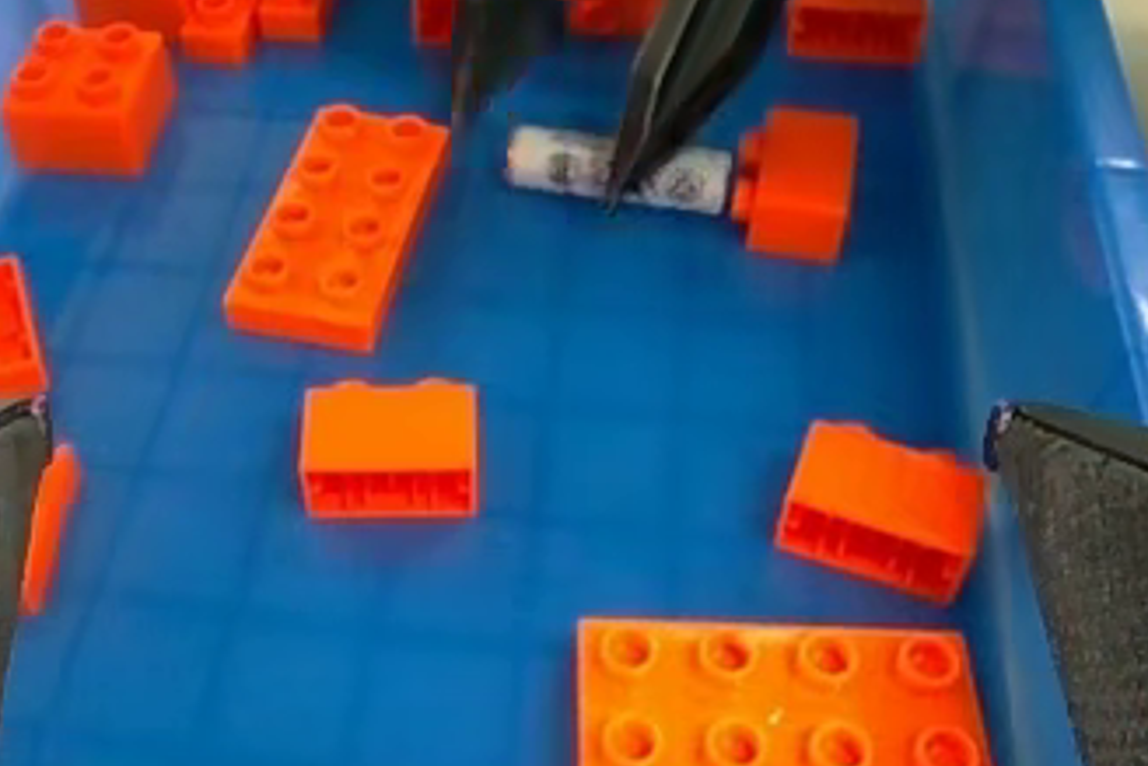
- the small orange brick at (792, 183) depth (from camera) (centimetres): 28
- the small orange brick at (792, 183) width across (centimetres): 2
